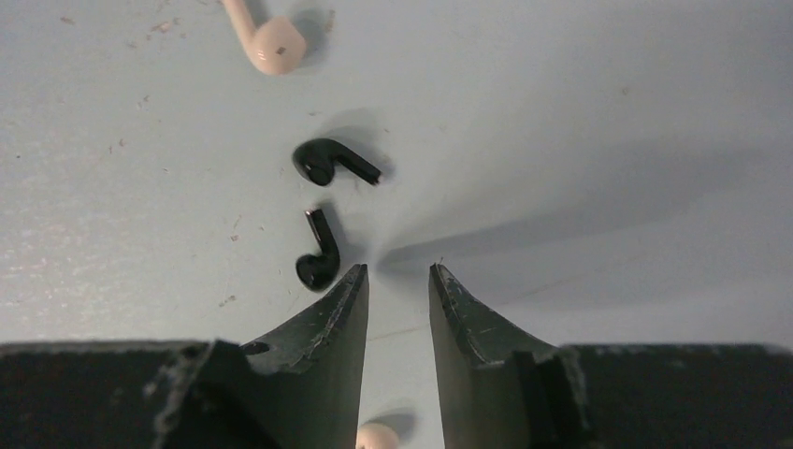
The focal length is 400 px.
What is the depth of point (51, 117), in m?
0.14
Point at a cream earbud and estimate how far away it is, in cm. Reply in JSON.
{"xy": [273, 44], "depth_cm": 12.3}
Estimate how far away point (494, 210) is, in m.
0.15
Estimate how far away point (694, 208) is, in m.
0.16
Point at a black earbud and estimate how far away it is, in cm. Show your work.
Location: (315, 156)
Edges: (294, 162), (367, 162)
Size in the image = 367 - 294 = 73 px
True size ≈ 2.5 cm
Depth = focal length × true size / size in the image = 400 × 2.5 / 73 = 13.7 cm
